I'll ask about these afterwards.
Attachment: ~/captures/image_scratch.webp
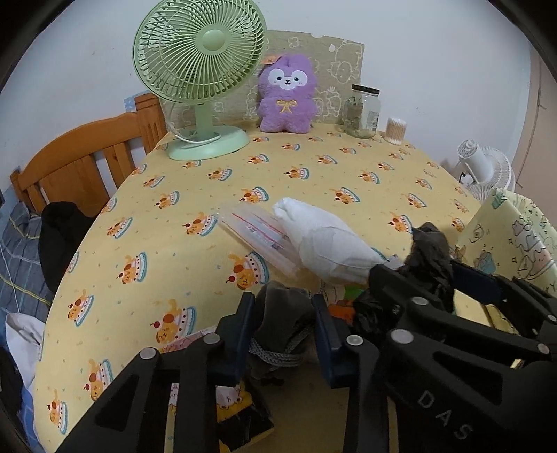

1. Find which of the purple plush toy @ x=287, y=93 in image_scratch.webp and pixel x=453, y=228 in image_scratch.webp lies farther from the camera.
Ranking the purple plush toy @ x=287, y=93 in image_scratch.webp and pixel x=453, y=228 in image_scratch.webp by depth, the farther comes out as the purple plush toy @ x=287, y=93 in image_scratch.webp.
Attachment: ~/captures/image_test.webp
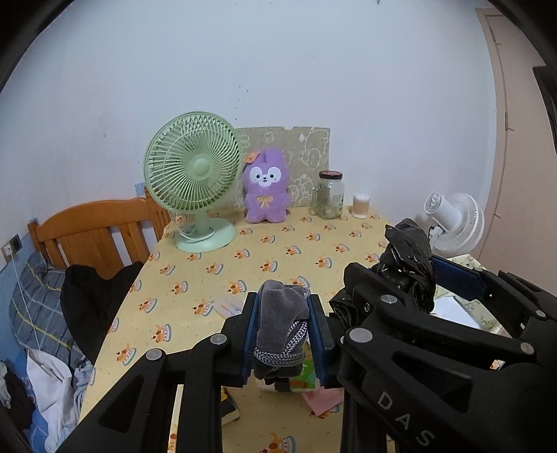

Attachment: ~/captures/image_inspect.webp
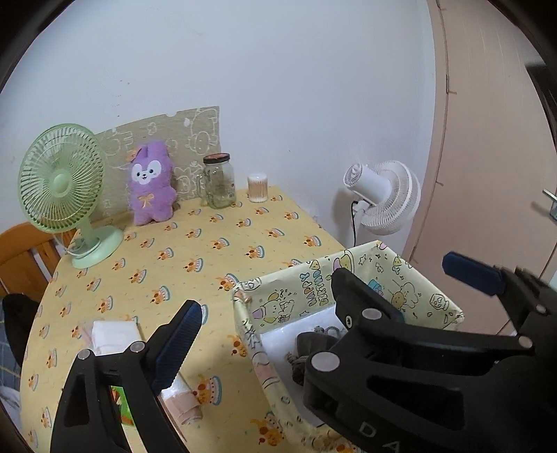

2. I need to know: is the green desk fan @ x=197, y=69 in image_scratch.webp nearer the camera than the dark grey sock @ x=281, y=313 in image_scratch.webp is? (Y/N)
N.
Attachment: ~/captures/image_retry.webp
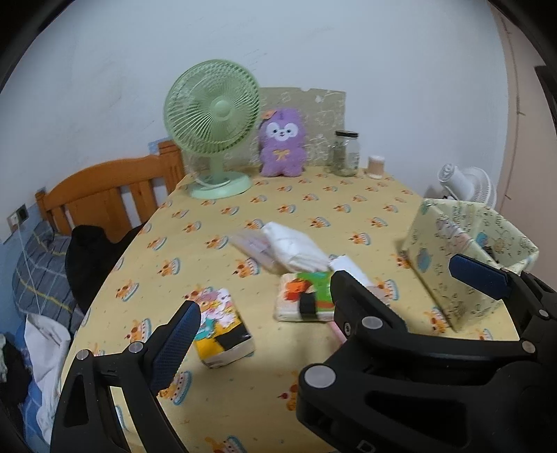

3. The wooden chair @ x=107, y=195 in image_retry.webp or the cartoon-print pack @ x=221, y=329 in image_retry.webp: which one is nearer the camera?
Between the wooden chair @ x=107, y=195 in image_retry.webp and the cartoon-print pack @ x=221, y=329 in image_retry.webp, the one that comes first in depth is the cartoon-print pack.
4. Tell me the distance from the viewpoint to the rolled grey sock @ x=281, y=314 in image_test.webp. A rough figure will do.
Measured from the camera, the rolled grey sock @ x=281, y=314 in image_test.webp is 10 cm away.
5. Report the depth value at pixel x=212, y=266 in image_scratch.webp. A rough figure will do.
Measured from the camera, pixel x=212, y=266 in image_scratch.webp is 18 cm away.
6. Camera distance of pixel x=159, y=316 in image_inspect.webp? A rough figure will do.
Looking through the camera, pixel x=159, y=316 in image_inspect.webp is about 27 cm away.
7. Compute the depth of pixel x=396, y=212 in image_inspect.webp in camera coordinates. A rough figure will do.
From where the picture was taken, pixel x=396, y=212 in image_inspect.webp is about 63 cm away.
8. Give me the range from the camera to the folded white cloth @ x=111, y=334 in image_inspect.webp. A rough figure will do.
From the lens, the folded white cloth @ x=111, y=334 in image_inspect.webp is about 19 cm away.
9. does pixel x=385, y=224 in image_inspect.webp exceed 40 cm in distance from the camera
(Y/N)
Y.
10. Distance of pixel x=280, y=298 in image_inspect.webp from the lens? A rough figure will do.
Seen from the camera, pixel x=280, y=298 in image_inspect.webp lies at a depth of 22 cm.
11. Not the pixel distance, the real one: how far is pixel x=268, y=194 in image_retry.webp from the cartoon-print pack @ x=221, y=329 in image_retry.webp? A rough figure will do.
The straight-line distance between pixel x=268, y=194 in image_retry.webp and the cartoon-print pack @ x=221, y=329 in image_retry.webp is 37 cm.
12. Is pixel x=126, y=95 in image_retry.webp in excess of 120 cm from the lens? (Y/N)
N.
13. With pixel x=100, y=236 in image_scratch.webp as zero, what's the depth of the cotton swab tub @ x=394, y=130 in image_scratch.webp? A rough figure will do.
The offset in depth of the cotton swab tub @ x=394, y=130 in image_scratch.webp relative to pixel x=100, y=236 in image_scratch.webp is 26 cm.
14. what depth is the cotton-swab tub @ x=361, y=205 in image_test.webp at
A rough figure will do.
The camera depth at the cotton-swab tub @ x=361, y=205 in image_test.webp is 64 cm.
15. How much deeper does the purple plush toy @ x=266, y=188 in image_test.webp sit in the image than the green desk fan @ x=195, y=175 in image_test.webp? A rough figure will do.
The depth of the purple plush toy @ x=266, y=188 in image_test.webp minus the depth of the green desk fan @ x=195, y=175 in image_test.webp comes out to 22 cm.
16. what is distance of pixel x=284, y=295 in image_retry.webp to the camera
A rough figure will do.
The distance between the lens and pixel x=284, y=295 in image_retry.webp is 22 cm.
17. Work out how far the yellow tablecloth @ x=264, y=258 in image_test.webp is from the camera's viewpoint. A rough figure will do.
The yellow tablecloth @ x=264, y=258 in image_test.webp lies at roughly 48 cm from the camera.
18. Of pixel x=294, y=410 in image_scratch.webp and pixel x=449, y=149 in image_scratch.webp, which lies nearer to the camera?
Out of pixel x=294, y=410 in image_scratch.webp and pixel x=449, y=149 in image_scratch.webp, closest to the camera is pixel x=294, y=410 in image_scratch.webp.
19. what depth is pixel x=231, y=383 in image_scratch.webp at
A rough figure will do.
Seen from the camera, pixel x=231, y=383 in image_scratch.webp lies at a depth of 6 cm.
